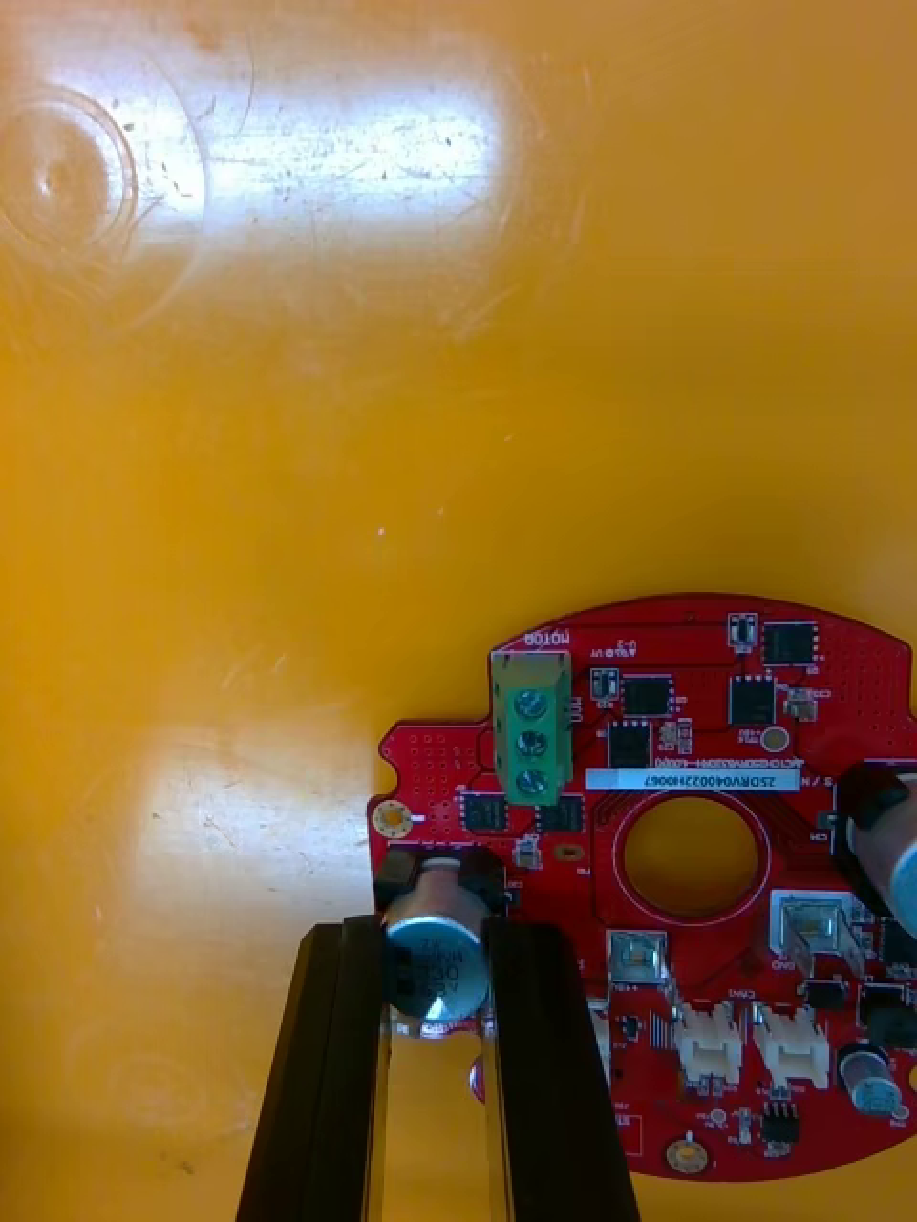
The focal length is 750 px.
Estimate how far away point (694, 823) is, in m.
0.107
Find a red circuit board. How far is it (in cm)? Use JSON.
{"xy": [851, 694], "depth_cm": 10.0}
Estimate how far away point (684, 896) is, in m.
0.110
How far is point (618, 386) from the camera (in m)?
0.094
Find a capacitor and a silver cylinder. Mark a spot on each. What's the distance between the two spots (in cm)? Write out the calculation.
Capacitor: pixel (438, 957), depth: about 10.0 cm
Silver cylinder: pixel (889, 854), depth: about 9.5 cm
Gap in the image plane: about 6.0 cm
Depth gap = 10.0 - 9.5 = 0.5 cm
Straight-line distance = sqrt(gap in the image plane^2 + depth gap^2) = sqrt(6.0^2 + 0.5^2) = 6.0 cm
